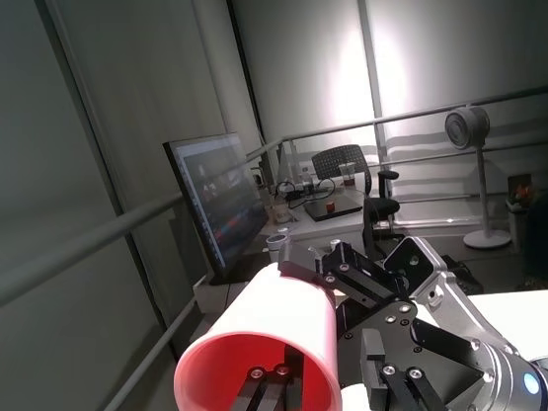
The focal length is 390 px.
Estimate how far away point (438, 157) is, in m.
3.05
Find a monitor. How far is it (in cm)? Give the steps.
Location: (209, 165)
Edges: (199, 139), (243, 250)
Size in the image = √((243 − 199)² + (250 − 139)²) = 119 px
Actual size ≈ 35.3 cm
Distance = focal length × actual size / size in the image = 390 × 35.3 / 119 = 115.7 cm
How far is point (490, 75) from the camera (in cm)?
272.9
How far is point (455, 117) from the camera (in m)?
2.58
